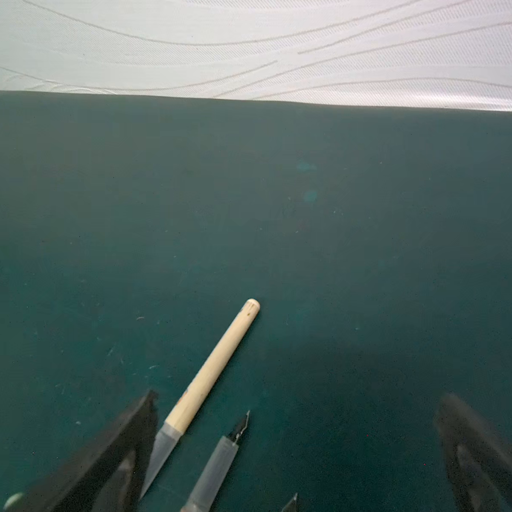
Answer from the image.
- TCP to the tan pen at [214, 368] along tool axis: 6 centimeters.
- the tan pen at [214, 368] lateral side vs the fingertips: Left.
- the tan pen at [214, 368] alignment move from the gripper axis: 5 centimeters left / 5 centimeters down.
